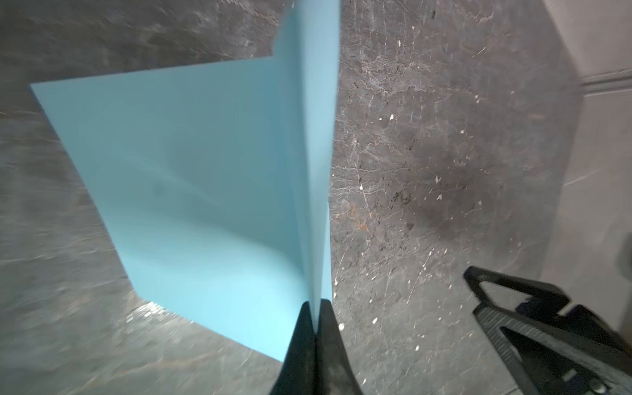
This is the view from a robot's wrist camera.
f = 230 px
Which is closer: the spot at 361,128, the spot at 523,186?
A. the spot at 361,128
B. the spot at 523,186
A. the spot at 361,128
Guess how far the spot at 555,130 is from the lens.
A. 10.8 cm
B. 22.8 cm
C. 48.2 cm
D. 5.1 cm
C. 48.2 cm
Work out how far the spot at 63,345 is from the camera's viewpoint.
A. 8.8 cm
B. 13.4 cm
C. 31.4 cm
D. 20.5 cm
B. 13.4 cm
Tell me the distance from the viewpoint to the spot at 200,59.
A. 87.5 cm
B. 25.9 cm
C. 47.6 cm
D. 14.1 cm
D. 14.1 cm
Tell me the distance between the camera and the spot at 98,199.
A. 6.0 cm
B. 2.8 cm
C. 13.0 cm
D. 1.3 cm
C. 13.0 cm
what depth is the spot at 466,263 at
A. 58.2 cm
B. 92.3 cm
C. 23.2 cm
D. 36.7 cm
D. 36.7 cm
